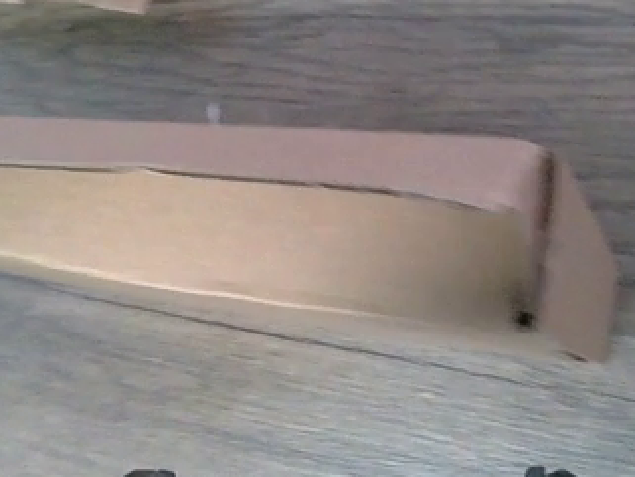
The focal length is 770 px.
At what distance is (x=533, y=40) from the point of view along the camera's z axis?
0.876ft

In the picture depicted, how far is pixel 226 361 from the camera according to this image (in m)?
0.294

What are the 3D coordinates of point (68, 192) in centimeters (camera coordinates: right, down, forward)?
(-4.6, -0.8, 14.4)

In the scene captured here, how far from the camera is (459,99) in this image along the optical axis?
0.274m

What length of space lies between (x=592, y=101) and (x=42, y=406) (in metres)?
0.248

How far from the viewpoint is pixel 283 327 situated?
0.286m

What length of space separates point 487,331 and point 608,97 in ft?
0.536

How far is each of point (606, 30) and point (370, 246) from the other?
0.179 meters

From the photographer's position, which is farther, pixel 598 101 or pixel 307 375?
pixel 307 375

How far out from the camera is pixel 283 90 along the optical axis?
30.5cm

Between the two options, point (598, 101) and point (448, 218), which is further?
point (598, 101)

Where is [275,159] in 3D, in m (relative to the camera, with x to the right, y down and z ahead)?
(-0.007, -0.013, 0.130)

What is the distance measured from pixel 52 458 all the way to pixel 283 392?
10.9 cm

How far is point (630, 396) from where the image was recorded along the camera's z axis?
0.233 metres

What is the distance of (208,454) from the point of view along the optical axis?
0.289 metres

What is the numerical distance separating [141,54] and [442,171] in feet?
0.826

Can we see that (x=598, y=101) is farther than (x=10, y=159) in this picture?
Yes

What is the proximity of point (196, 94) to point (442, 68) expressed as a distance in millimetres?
105

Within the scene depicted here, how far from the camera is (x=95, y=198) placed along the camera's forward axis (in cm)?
14.1

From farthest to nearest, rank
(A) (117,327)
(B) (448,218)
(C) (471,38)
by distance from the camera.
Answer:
1. (A) (117,327)
2. (C) (471,38)
3. (B) (448,218)

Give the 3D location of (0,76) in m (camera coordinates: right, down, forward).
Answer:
(-0.152, -0.078, 0.373)

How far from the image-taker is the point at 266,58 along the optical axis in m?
0.312

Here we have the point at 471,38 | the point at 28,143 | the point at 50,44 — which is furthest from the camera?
the point at 50,44
